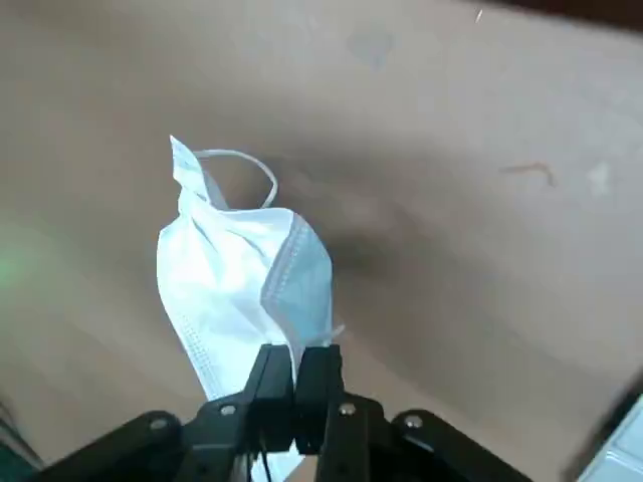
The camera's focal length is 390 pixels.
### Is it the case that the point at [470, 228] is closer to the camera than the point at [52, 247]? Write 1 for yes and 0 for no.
1

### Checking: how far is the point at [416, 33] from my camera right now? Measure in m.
0.258 m

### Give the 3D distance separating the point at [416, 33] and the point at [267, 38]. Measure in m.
0.114 m

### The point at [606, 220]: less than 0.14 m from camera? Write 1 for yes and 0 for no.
0

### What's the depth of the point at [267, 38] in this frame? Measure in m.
0.297 m

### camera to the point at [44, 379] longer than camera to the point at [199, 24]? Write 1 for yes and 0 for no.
1

